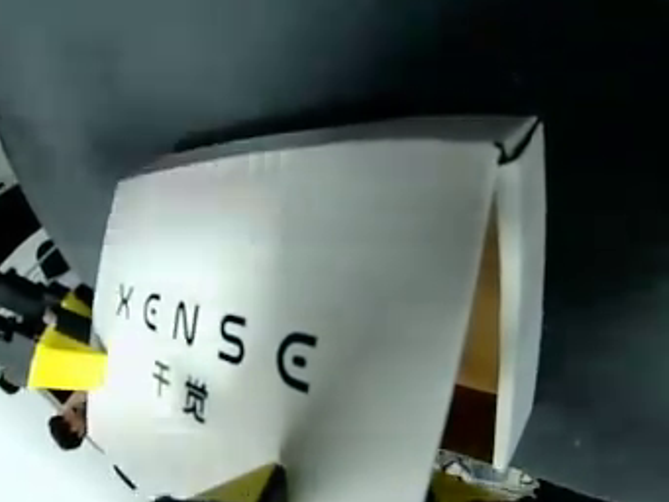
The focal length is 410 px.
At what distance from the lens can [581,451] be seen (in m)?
0.175

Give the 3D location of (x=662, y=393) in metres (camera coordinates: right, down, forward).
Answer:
(0.141, 0.055, 0.127)

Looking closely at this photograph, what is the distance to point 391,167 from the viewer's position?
0.103 m

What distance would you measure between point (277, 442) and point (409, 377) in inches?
1.95

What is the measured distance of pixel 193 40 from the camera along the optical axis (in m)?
0.170

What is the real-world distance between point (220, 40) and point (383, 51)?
7.9 cm

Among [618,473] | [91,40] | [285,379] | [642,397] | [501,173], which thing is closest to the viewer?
[501,173]

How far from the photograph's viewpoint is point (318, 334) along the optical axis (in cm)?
11.0

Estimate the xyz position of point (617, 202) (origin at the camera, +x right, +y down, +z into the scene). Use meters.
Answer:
(0.089, -0.018, 0.108)

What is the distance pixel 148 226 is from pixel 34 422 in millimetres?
3279

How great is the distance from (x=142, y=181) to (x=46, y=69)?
22.5cm

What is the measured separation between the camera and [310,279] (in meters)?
0.114

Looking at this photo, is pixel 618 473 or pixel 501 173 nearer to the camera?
pixel 501 173

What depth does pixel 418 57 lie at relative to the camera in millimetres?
123

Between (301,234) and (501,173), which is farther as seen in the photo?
(301,234)

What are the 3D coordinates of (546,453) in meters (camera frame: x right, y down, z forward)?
(0.123, 0.113, 0.192)

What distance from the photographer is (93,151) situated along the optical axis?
0.296m

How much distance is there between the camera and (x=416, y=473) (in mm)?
87

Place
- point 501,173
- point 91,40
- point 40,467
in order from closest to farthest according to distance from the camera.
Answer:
point 501,173 → point 91,40 → point 40,467

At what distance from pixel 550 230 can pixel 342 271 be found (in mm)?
77

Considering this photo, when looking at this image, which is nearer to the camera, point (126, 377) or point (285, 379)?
point (285, 379)

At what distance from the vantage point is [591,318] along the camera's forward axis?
13.5cm

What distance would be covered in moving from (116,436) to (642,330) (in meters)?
0.237
